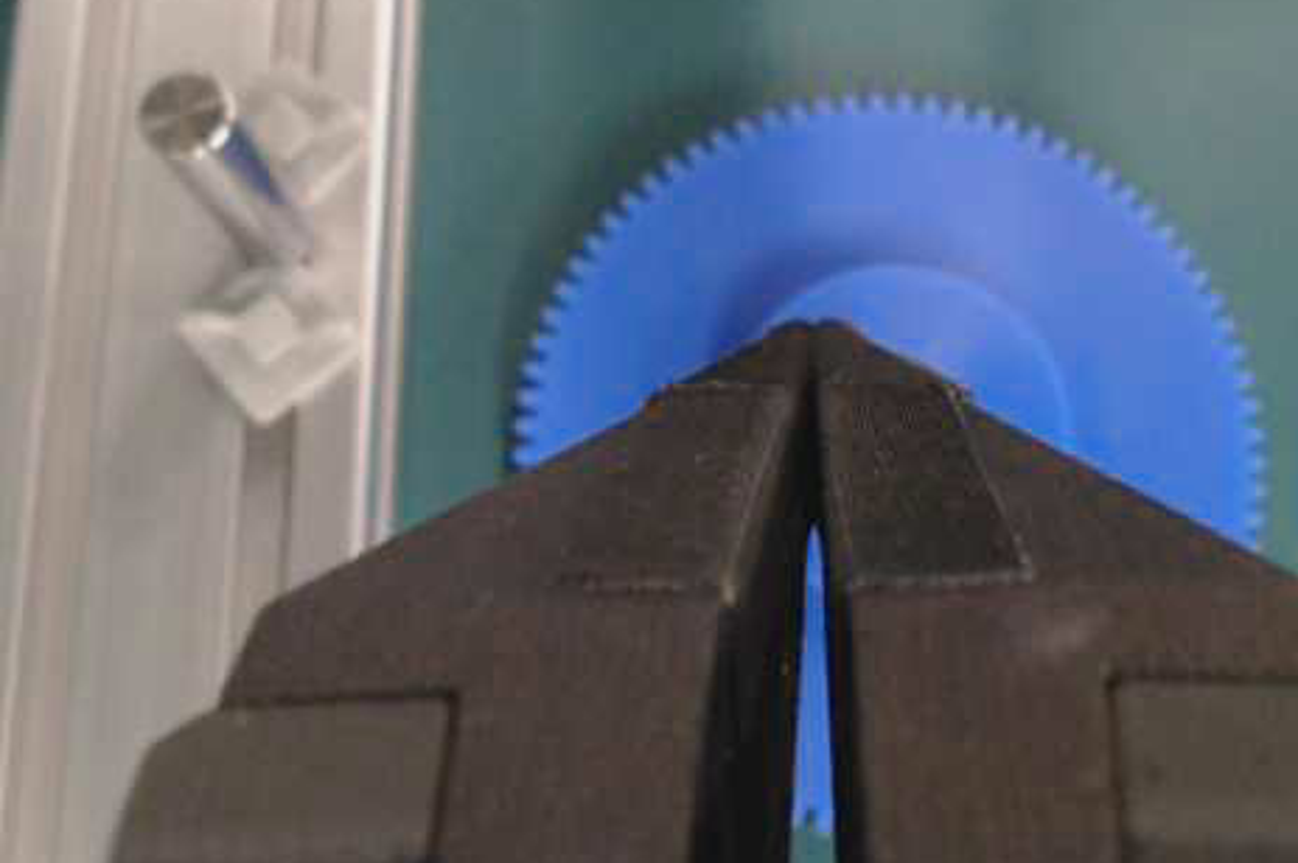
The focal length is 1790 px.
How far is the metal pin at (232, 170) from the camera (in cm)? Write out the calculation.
Actual size ≈ 1.1 cm
Opposite edges: (197, 194), (262, 151)
Size in pixels = √((262 − 197)² + (194 − 151)²) = 78 px
Depth = focal length × actual size / size in pixels = 1790 × 1.1 / 78 = 25.2 cm
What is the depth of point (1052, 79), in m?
0.340
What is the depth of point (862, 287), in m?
0.304
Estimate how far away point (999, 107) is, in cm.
33.8
